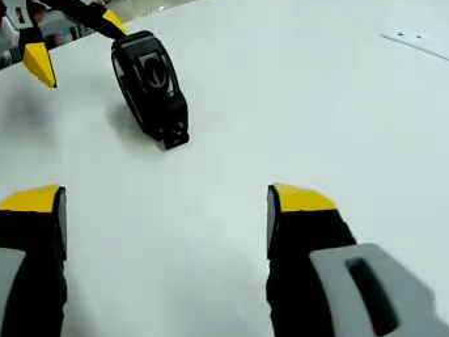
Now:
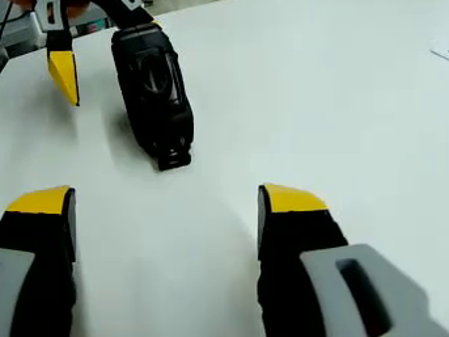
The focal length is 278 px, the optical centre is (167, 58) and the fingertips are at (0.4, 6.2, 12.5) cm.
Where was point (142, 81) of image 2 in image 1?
[147, 79]
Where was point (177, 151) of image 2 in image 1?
[180, 131]
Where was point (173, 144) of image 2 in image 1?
[173, 128]
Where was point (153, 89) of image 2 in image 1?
[156, 85]
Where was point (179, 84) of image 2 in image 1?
[174, 79]
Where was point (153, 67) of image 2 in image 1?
[155, 67]
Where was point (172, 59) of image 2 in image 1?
[167, 59]
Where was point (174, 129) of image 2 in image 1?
[172, 115]
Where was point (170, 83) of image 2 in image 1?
[168, 78]
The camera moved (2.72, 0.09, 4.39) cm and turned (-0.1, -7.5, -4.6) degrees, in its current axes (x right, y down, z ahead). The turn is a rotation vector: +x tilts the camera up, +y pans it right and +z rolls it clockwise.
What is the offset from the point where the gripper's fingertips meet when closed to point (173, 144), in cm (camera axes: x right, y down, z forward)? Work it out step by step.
Match in image 1: (173, 128)
Lens distortion: small
Corrected for the turn = (173, 128) rotated by (0.1, 7.5, 4.6) degrees = (204, 130)
Disparity in x = 204 - 173 = 31 px
Pixels from centre = 204 - 167 = 37 px
Depth = (focal length * move right - pixels from centre * move ahead) / disparity = (278 * 2.72 - 37 * 4.39) / 31 = (756.16 - 162.43) / 31 = 593.73 / 31 = 19.2 cm
Right of the camera ~ 0.4 cm
Down from the camera ~ 6.2 cm
From the fingertips = (right, down, depth) - fingertips = (0.4, 6.2, 19.2) - (0.4, 6.2, 12.5) = (0.0, 0.0, 6.7) cm
Is that point where the fingertips would close? no
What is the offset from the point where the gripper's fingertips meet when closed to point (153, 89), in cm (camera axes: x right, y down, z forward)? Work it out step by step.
Match in image 1: (156, 85)
Lens distortion: small
Corrected for the turn = (156, 85) rotated by (0.1, 7.5, 4.6) degrees = (190, 85)
Disparity in x = 190 - 153 = 37 px
Pixels from centre = 190 - 167 = 23 px
Depth = (focal length * move right - pixels from centre * move ahead) / disparity = (278 * 2.72 - 23 * 4.39) / 37 = (756.16 - 100.97) / 37 = 655.19 / 37 = 17.7 cm
Right of the camera = (x - centre x) * depth / focal length = (153 - 167) * 17.7 / 278 = -0.9 cm
Down from the camera = (y - centre y) * depth / focal length = (89 - 58) * 17.7 / 278 = 2.0 cm
From the fingertips = (right, down, depth) - fingertips = (-0.9, 2.0, 17.7) - (0.4, 6.2, 12.5) = (-1.3, -4.2, 5.2) cm
Is that point where the fingertips would close? no
